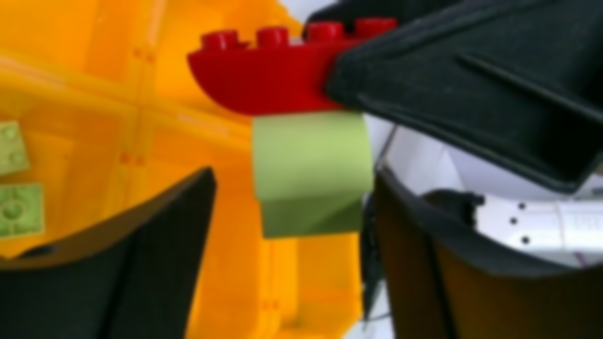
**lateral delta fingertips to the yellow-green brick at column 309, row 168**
Right by 0.7 centimeters.

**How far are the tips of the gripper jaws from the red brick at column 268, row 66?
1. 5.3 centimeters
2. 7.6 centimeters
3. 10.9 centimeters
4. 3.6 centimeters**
1.

